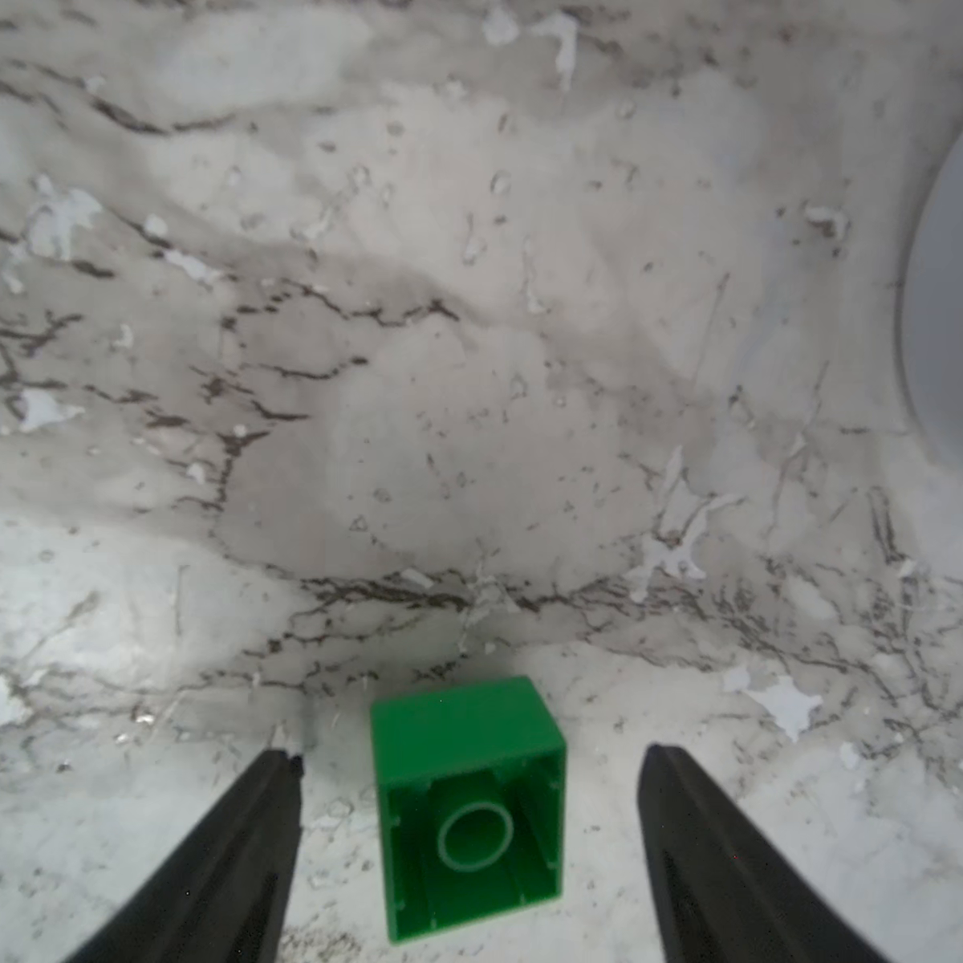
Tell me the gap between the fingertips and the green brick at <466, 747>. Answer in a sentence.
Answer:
Measured at the fingertips, my distance to the green brick at <466, 747> is 1.0 centimetres.
